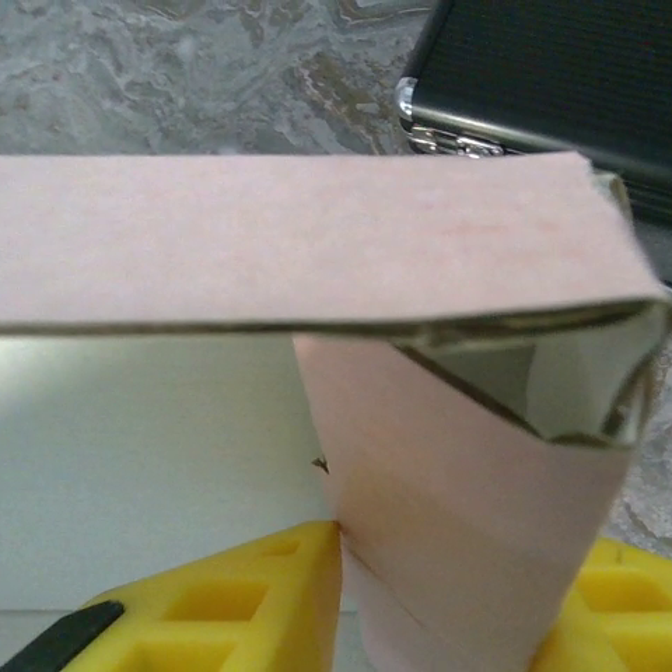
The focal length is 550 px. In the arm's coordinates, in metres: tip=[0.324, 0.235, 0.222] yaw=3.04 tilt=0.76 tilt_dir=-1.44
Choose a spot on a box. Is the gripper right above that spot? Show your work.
Box: pixel (286, 231)
Where the gripper would land: (421, 543)
Error right in the image: about -0.002 m
Error up in the image: about 0.034 m
Image right, in the arm's axes = (cos(yaw), sin(yaw)) = (cos(3.04), sin(3.04)) = (-0.995, 0.101)
Image up, in the arm's axes = (-sin(yaw), cos(yaw)) = (-0.101, -0.995)
Move = error right * image right + error up * image up = -0.002 * (-0.995, 0.101) + 0.034 * (-0.101, -0.995) = (-0.001, -0.034) m
New position = tip + move = (0.324, 0.235) + (-0.001, -0.034) = (0.323, 0.201) m
Distance to move = sqrt((-0.001)^2 + (-0.034)^2) = 0.034 m
Lined up (within 0.02 m)? 0.034 >= 0.02, so no
